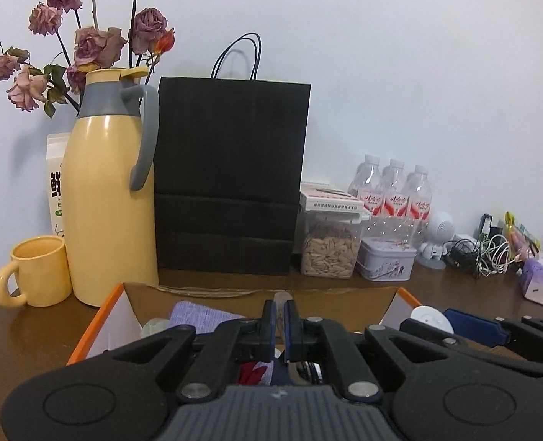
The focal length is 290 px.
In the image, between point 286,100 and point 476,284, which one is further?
point 476,284

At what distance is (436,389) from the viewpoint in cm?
5.0

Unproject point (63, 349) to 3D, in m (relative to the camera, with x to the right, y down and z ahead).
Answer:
(-0.237, 0.141, 0.235)

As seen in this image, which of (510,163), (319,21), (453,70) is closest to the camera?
(319,21)

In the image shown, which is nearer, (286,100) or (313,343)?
(313,343)

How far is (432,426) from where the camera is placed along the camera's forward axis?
39mm

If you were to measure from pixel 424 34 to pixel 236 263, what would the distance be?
0.672 m

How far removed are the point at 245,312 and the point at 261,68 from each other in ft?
1.489

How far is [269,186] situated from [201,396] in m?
0.417

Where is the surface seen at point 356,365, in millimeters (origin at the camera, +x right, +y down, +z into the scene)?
(23, 38, 67)

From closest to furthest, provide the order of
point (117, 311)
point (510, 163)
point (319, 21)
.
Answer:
1. point (117, 311)
2. point (319, 21)
3. point (510, 163)

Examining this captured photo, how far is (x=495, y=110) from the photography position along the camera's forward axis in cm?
56.7

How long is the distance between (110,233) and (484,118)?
856 mm

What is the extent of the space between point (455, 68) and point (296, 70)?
0.416 metres

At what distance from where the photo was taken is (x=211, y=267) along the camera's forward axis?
481 mm

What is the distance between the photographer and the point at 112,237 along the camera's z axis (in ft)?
1.035

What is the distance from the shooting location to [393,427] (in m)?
0.043

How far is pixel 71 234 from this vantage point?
306mm

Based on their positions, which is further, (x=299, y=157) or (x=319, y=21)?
(x=319, y=21)

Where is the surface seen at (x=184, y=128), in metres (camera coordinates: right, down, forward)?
(-0.142, -0.150, 0.434)

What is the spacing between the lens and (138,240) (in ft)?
1.133

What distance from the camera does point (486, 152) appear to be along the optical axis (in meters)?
0.598

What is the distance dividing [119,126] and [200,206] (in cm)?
19.7
